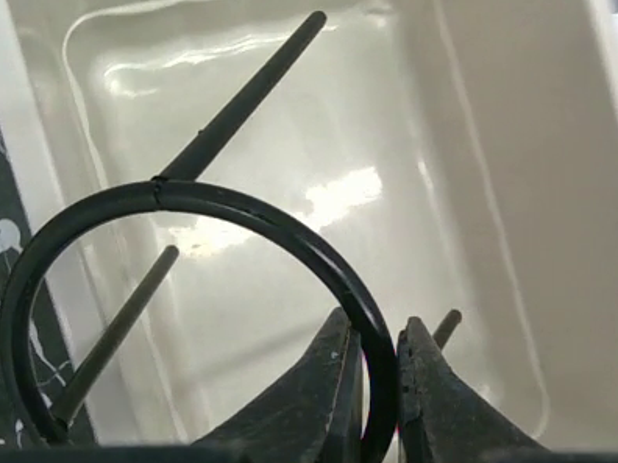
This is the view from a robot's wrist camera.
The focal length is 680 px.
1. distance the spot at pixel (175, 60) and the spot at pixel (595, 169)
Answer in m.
0.210 m
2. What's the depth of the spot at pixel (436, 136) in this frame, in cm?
35.4 cm
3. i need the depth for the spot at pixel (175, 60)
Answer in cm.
34.9 cm
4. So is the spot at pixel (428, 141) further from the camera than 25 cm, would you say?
Yes
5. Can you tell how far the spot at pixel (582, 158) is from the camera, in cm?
26.1 cm
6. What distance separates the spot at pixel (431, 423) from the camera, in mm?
84 mm
